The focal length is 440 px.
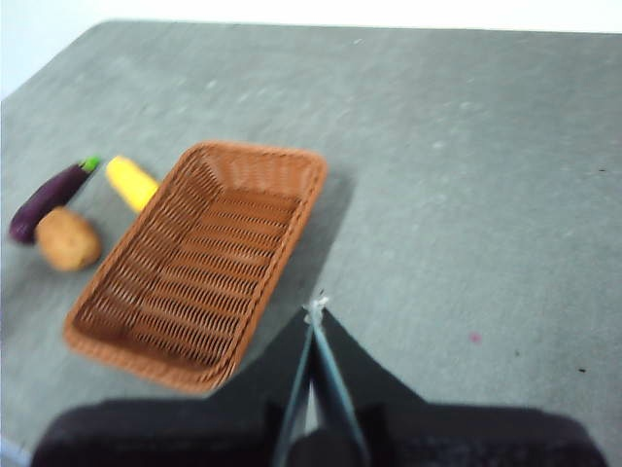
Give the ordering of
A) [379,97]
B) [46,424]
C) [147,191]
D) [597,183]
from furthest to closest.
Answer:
[379,97] > [147,191] > [597,183] > [46,424]

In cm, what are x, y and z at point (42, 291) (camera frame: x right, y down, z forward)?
(-33.5, 7.2, 53.4)

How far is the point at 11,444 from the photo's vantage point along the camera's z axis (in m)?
0.43

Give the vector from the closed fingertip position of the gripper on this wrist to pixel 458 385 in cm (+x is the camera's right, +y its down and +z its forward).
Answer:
(12.3, 11.0, 25.4)

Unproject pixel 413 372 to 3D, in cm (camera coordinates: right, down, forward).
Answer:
(8.6, 12.8, 40.1)

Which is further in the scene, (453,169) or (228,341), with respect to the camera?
(453,169)

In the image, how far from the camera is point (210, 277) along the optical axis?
493 mm

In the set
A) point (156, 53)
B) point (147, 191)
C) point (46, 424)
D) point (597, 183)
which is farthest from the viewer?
point (156, 53)

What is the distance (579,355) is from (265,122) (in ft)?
1.61

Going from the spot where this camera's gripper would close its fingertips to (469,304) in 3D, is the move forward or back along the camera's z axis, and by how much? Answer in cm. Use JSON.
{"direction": "forward", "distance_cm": 29.6}

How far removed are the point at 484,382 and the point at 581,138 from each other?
0.33 meters

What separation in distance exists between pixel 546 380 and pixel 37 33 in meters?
1.10

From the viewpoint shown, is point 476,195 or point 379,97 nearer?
point 476,195

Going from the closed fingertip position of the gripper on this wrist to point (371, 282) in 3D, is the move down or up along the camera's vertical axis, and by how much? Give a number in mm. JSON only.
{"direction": "down", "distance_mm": 28}

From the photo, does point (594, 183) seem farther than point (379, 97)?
No

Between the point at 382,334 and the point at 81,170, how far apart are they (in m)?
0.50

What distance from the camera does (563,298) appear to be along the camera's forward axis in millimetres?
417

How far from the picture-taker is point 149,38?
87.1 cm

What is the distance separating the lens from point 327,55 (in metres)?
0.73

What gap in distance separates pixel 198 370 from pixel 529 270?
33.2 centimetres

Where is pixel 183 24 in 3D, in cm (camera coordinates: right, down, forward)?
(-27.0, -41.4, 87.9)

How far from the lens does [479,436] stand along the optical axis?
0.05 metres

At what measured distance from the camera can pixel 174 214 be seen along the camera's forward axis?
0.52 m

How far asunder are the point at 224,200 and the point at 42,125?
42.6cm

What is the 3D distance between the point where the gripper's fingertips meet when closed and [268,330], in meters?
0.33

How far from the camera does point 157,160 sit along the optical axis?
646 mm

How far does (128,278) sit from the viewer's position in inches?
18.52
